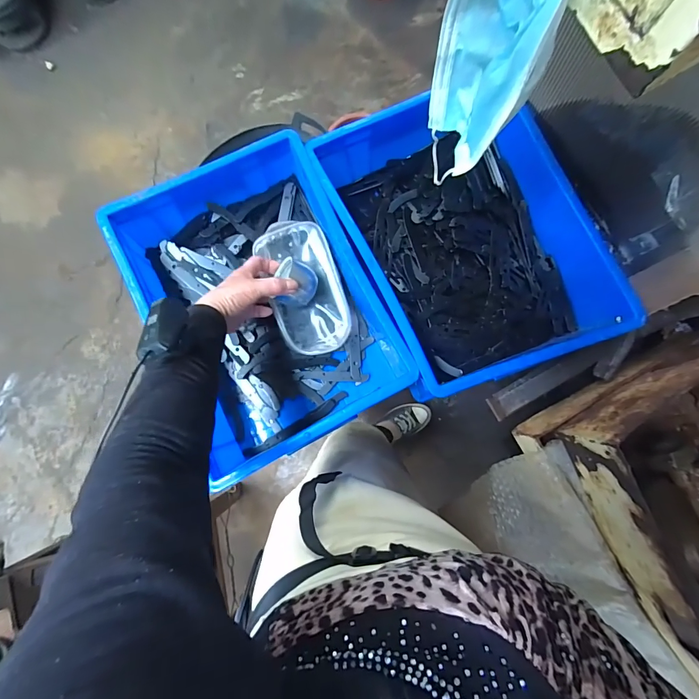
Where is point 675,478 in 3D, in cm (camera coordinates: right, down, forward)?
(45.7, 18.1, 52.2)

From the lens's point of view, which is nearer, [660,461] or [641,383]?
[641,383]

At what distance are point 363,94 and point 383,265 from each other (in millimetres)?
1073

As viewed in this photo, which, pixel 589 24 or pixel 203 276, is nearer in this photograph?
pixel 589 24

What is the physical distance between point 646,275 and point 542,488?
302 mm

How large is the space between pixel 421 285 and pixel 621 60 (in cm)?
37.4

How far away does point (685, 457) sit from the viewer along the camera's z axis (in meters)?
0.51

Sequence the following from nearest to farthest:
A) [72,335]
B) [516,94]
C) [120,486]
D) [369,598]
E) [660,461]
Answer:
[369,598], [120,486], [516,94], [660,461], [72,335]

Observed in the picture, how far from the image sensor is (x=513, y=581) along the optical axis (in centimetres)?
22.9

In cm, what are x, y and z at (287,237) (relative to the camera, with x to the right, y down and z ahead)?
(-9.1, -16.6, 55.2)

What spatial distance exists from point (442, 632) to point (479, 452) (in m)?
1.09

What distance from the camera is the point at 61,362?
1.30 m

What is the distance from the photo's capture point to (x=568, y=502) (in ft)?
1.59

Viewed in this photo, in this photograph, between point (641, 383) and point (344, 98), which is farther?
point (344, 98)

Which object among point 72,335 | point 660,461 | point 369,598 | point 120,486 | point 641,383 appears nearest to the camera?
point 369,598

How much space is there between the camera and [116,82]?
1.38 meters

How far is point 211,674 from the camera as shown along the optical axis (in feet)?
0.46

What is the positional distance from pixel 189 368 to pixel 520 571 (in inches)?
12.51

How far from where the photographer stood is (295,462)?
1.23 metres

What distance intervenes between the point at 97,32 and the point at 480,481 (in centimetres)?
198.5

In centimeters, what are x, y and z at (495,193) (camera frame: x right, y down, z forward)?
(22.7, -24.3, 58.0)

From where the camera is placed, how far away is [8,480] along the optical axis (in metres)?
1.24

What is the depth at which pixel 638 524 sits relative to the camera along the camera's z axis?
15.46 inches
